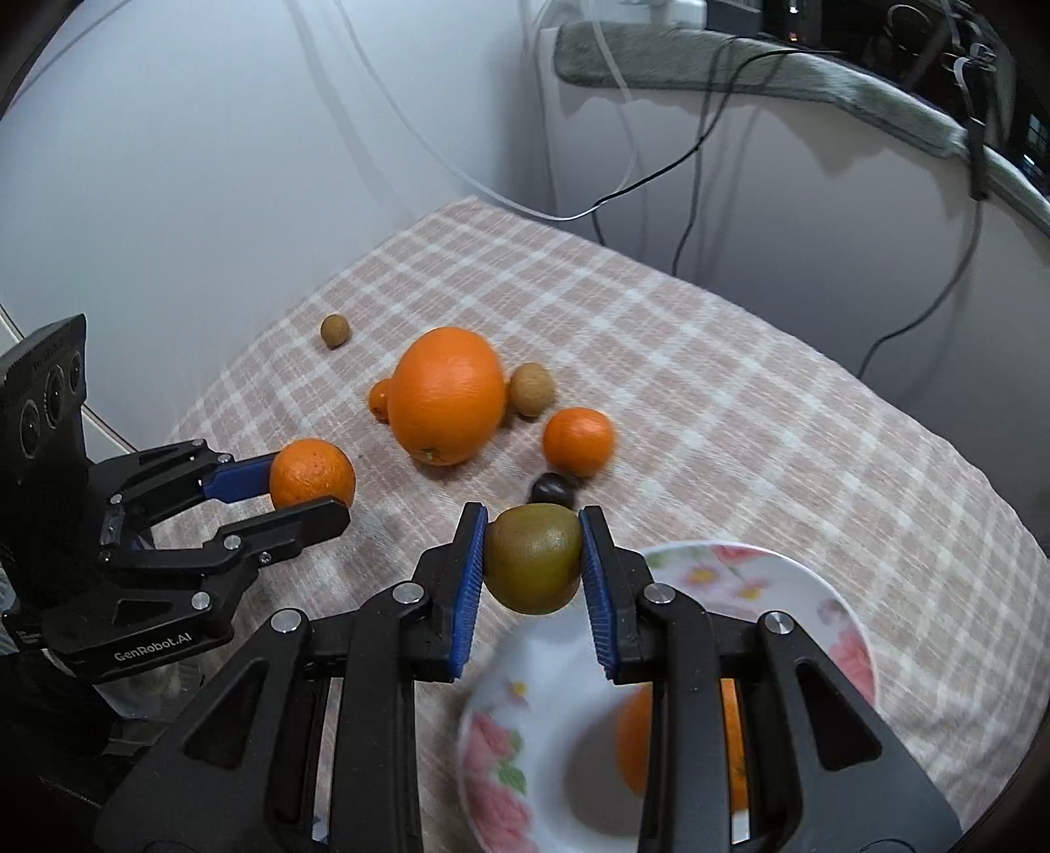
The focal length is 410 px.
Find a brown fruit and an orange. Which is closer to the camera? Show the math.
Brown fruit: at (530, 386), depth ≈ 22.3 cm
Orange: at (446, 395), depth ≈ 19.1 cm
Comparison: 19.1 < 22.3
Answer: orange
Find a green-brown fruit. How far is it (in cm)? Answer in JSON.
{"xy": [533, 543], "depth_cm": 10.4}
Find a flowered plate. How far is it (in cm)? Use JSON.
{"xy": [537, 670], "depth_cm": 13.8}
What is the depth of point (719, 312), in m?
0.266
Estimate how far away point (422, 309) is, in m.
0.309
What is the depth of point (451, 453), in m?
0.201
